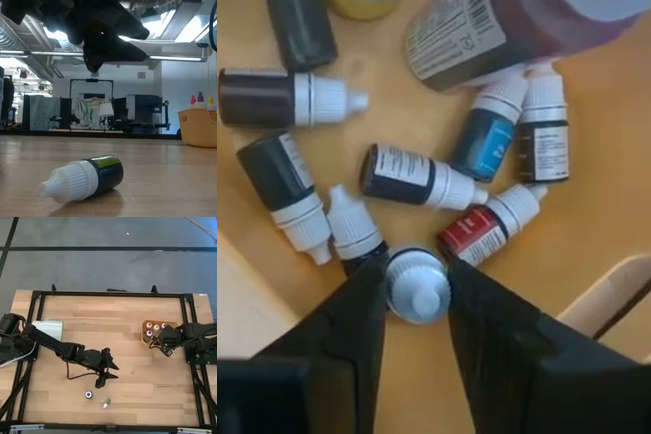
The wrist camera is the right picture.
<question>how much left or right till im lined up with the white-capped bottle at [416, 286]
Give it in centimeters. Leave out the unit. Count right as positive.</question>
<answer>-0.2</answer>
